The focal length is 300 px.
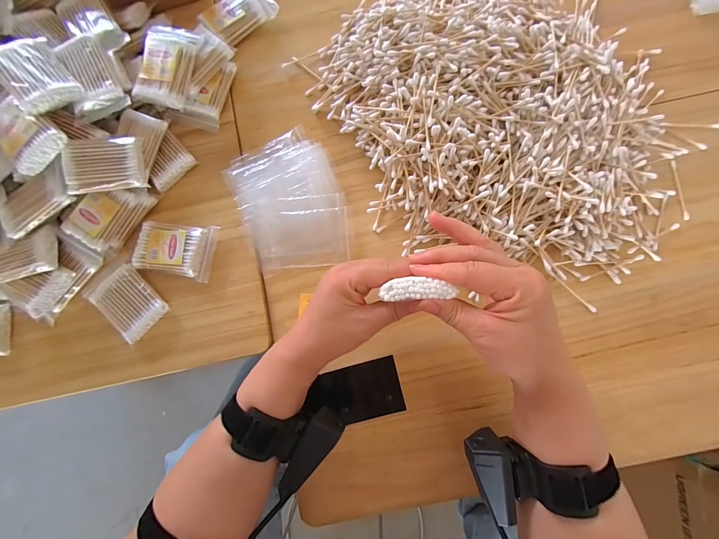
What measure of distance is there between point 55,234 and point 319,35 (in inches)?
15.75

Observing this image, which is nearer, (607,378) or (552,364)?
(552,364)

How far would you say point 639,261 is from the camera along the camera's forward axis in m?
0.338

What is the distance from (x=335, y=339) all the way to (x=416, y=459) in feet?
0.618

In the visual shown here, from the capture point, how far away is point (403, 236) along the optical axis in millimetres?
363

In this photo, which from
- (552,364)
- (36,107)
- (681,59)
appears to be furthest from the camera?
(681,59)

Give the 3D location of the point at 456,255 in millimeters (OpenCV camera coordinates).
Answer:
(76, -11, 236)

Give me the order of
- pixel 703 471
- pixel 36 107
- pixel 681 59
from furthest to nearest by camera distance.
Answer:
pixel 703 471 → pixel 681 59 → pixel 36 107

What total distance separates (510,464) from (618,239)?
274 millimetres

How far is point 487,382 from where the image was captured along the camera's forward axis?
333mm

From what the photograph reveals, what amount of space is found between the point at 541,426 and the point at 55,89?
1.800ft

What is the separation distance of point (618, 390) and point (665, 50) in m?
0.416

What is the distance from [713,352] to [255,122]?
588 mm

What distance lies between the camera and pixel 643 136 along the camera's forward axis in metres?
0.345

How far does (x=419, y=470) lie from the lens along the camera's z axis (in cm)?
32.7

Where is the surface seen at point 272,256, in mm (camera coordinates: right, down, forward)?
(-102, -15, 356)

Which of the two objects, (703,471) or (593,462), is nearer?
(593,462)

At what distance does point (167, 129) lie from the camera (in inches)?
14.39

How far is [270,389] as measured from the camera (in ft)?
0.826

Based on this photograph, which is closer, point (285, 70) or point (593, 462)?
point (593, 462)

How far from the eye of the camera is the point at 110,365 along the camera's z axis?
343mm

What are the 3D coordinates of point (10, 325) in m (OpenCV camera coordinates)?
(-0.405, 0.065, 0.353)

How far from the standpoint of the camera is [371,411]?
13.29 inches
